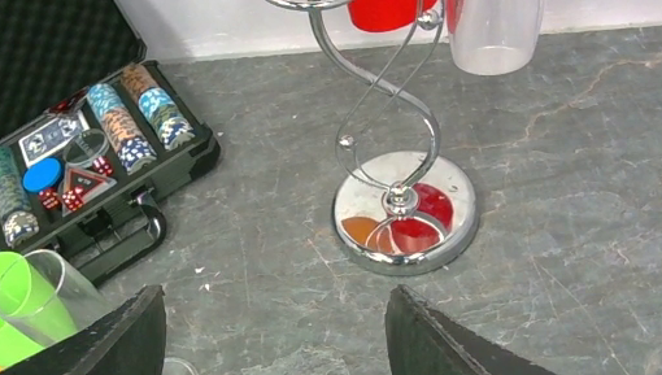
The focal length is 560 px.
Is distance camera to the surface at [573, 48] smaller than 100 centimetres?
Answer: Yes
Please report the distance between the lens and the surface at [278, 60]. (Unit: centimeters)
Answer: 78.7 centimetres
the depth at the surface at [636, 96] in centimeters?
Answer: 62.0 centimetres
Answer this for the image: the surface at [419, 195] closer to the camera than the surface at [161, 328]?
Answer: No
